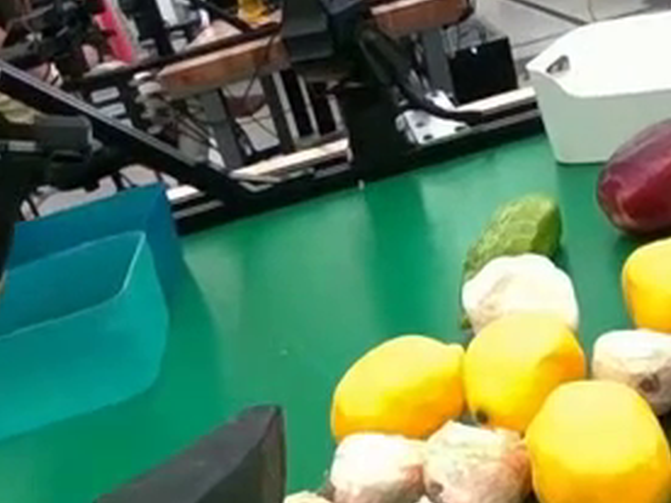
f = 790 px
Question: From the camera's point of view, how much farther is pixel (x=171, y=382) than pixel (x=297, y=411) in meters? Format: JSON
Answer: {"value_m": 0.086}

Question: From the camera's point of view, how much farther is pixel (x=215, y=297) than pixel (x=499, y=472) in meters? Format: JSON
Answer: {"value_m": 0.347}

Question: From the camera's point of view, how much farther is pixel (x=412, y=127) than pixel (x=652, y=336) in meters? Format: JSON
Answer: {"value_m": 0.485}

